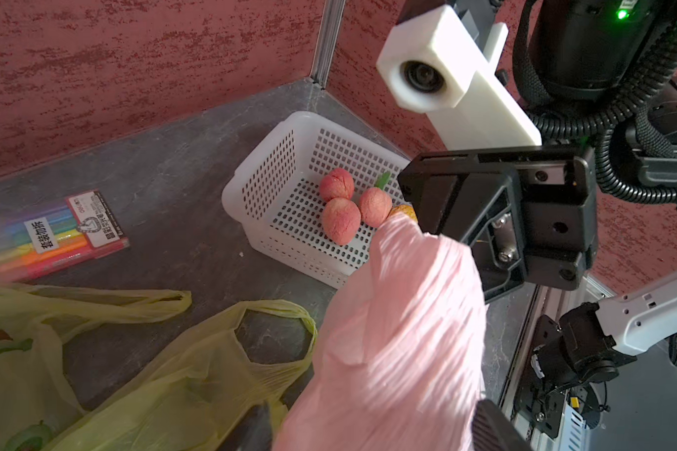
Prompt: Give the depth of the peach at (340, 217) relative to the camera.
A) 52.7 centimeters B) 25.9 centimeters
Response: A) 52.7 centimeters

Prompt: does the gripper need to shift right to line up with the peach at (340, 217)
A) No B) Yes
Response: A) No

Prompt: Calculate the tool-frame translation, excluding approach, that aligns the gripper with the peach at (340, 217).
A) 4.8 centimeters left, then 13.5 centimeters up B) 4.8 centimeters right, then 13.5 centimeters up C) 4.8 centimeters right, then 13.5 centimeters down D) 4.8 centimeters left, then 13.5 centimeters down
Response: D) 4.8 centimeters left, then 13.5 centimeters down

